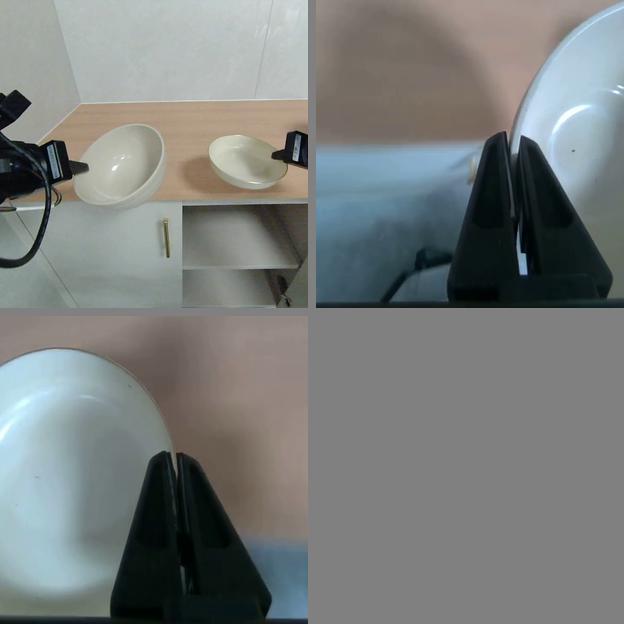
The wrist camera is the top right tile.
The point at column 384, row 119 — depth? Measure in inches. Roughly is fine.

The camera is 8 in from the point at column 384, row 119.

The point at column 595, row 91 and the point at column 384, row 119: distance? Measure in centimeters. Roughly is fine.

I get 13 cm.

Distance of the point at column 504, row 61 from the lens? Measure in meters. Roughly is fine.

I'd say 0.25 m.

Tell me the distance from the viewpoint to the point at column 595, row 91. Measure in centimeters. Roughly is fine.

The camera is 16 cm from the point at column 595, row 91.

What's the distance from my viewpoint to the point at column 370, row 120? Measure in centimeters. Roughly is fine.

Roughly 19 cm from the viewpoint.

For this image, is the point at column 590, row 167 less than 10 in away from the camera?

Yes

